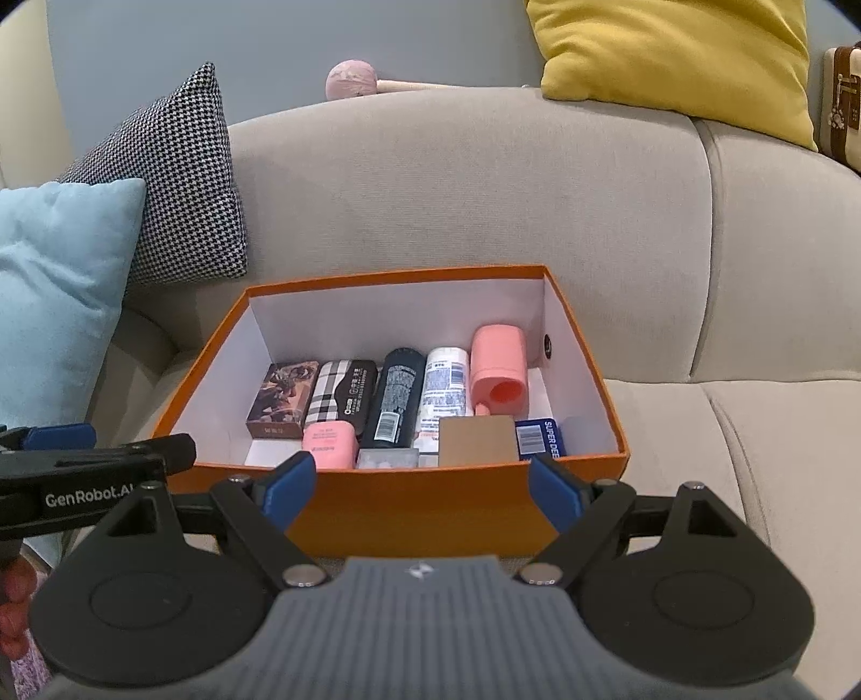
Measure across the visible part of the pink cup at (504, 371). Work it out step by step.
True size ≈ 4.9 cm
Edges: (470, 371), (527, 371)
Apparent size = 527 - 470 = 57 px
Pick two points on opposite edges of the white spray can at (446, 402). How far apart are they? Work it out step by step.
True size ≈ 4.2 cm
Edges: (421, 398), (468, 406)
Apparent size = sqrt((468 - 421)^2 + (406 - 398)^2) = 48 px
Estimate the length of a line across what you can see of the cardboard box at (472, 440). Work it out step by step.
True size ≈ 5.5 cm
Edges: (439, 442), (516, 438)
Apparent size = sqrt((516 - 439)^2 + (442 - 438)^2) = 77 px
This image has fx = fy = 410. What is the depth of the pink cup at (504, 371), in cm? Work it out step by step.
Depth = focal length * true size / apparent size = 410 * 4.9 / 57 = 35.2 cm
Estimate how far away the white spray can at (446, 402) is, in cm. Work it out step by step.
Depth = focal length * true size / apparent size = 410 * 4.2 / 48 = 35.9 cm
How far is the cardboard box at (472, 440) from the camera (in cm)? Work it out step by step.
Depth = focal length * true size / apparent size = 410 * 5.5 / 77 = 29.3 cm
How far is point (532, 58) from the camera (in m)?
0.419
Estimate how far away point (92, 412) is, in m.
0.381
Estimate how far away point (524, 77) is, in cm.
43.7
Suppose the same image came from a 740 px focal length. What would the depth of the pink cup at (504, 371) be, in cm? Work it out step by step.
Depth = focal length * true size / apparent size = 740 * 4.9 / 57 = 63.6 cm
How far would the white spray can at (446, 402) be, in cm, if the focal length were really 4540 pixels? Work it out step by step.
Depth = focal length * true size / apparent size = 4540 * 4.2 / 48 = 397.2 cm
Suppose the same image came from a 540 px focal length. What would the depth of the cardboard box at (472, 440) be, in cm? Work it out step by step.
Depth = focal length * true size / apparent size = 540 * 5.5 / 77 = 38.6 cm
